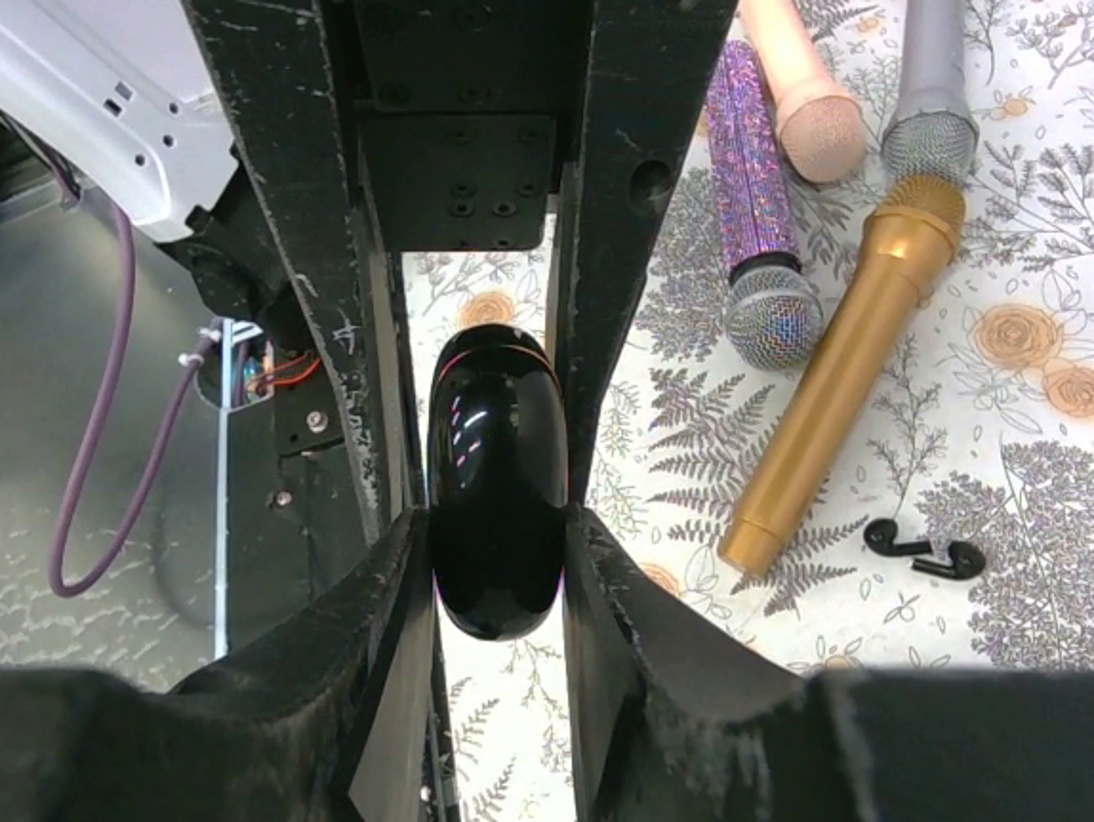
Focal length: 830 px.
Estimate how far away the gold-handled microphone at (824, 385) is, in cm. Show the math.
Actual size ≈ 23.1 cm
Edge pixels: (725, 559), (943, 180)
Size in the image = √((943 − 725)² + (559 − 180)²) = 437 px
Depth = focal length × actual size / size in the image = 830 × 23.1 / 437 = 43.9 cm
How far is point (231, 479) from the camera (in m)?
0.553
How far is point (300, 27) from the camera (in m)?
0.123
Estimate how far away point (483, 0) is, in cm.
13.7
